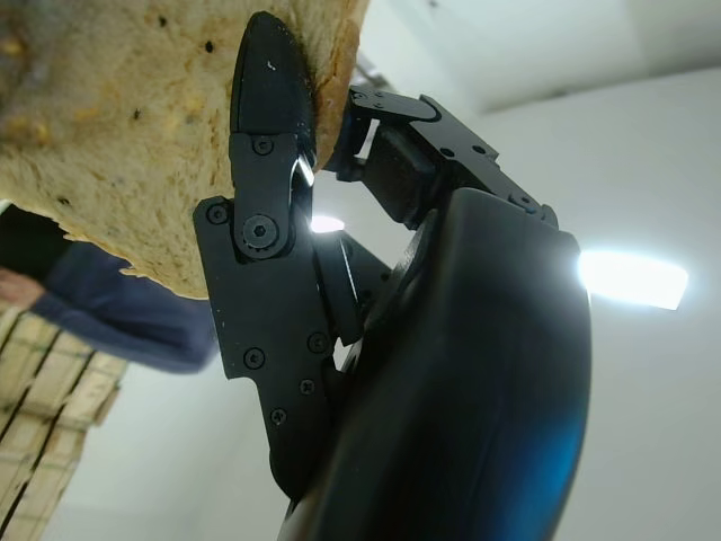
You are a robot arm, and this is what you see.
point x=291, y=308 range from camera: 3.1 in.
point x=257, y=283 depth value: 3.1 in.
measured depth of point x=240, y=370: 3.0 in.
dist point x=291, y=308 to point x=257, y=283: 0.4 in.
